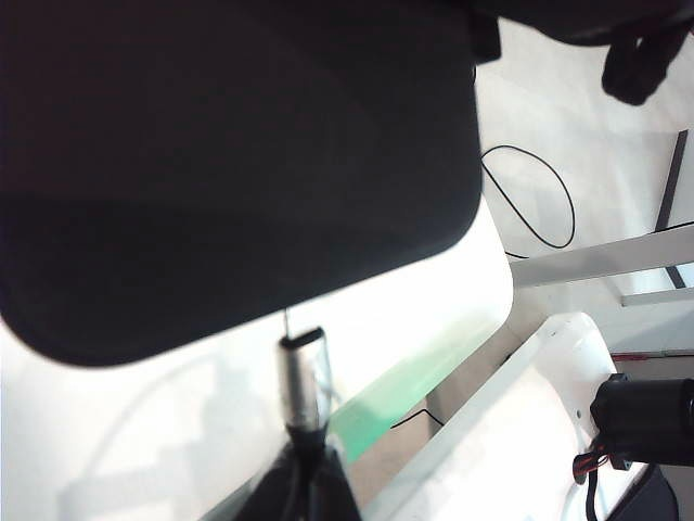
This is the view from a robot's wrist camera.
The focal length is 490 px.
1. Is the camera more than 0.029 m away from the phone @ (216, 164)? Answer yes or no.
yes
